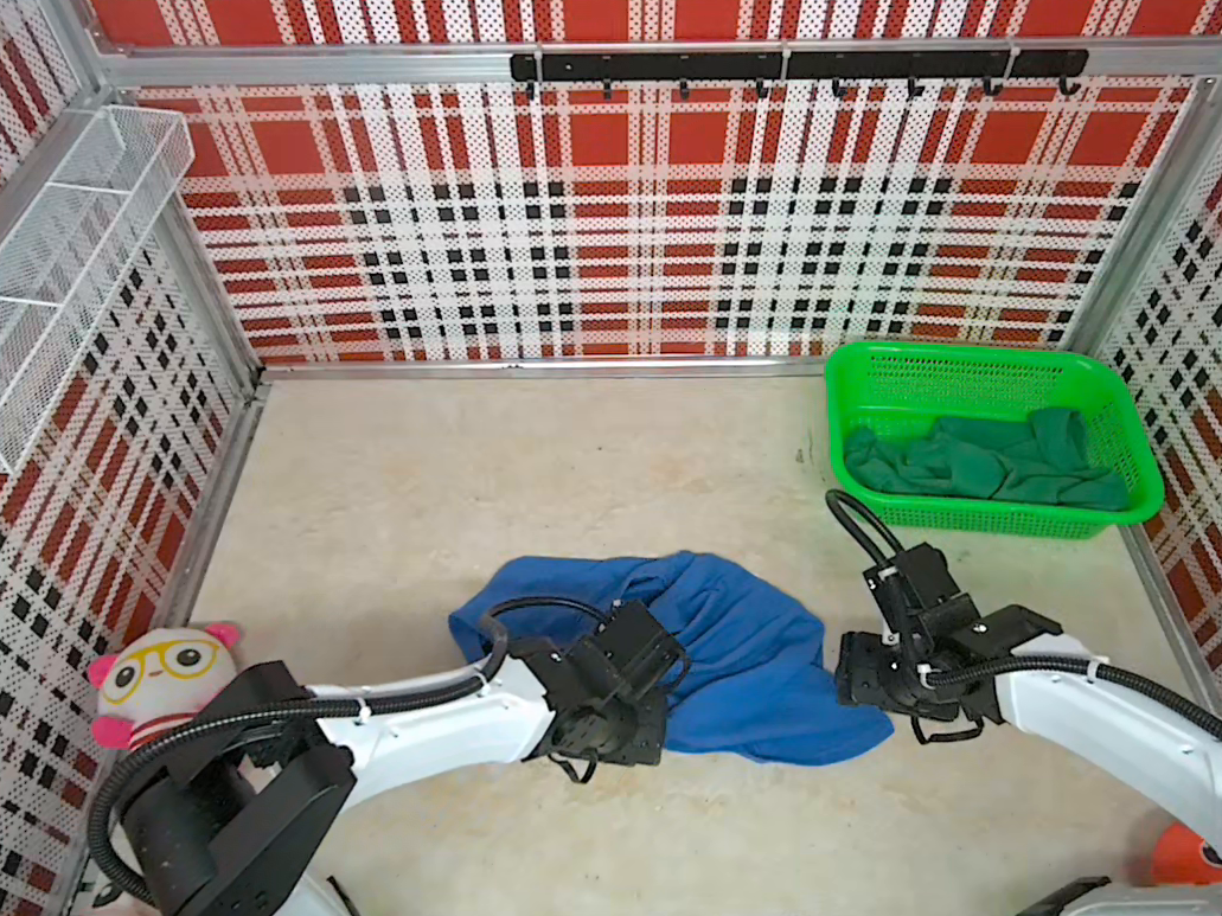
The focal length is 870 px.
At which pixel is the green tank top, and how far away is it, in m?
(1041, 459), 1.109 m
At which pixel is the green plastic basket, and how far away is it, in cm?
(1011, 442), 112.0 cm
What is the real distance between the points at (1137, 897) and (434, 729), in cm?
49.7
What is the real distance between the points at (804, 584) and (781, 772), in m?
0.22
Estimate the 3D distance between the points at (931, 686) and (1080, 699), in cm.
10.8
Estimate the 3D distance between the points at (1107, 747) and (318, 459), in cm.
94.9
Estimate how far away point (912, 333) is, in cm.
125.4
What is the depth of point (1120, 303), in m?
1.14
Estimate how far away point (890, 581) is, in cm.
70.6
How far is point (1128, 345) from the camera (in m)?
1.15
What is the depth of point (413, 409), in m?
1.21
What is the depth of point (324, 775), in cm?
44.6
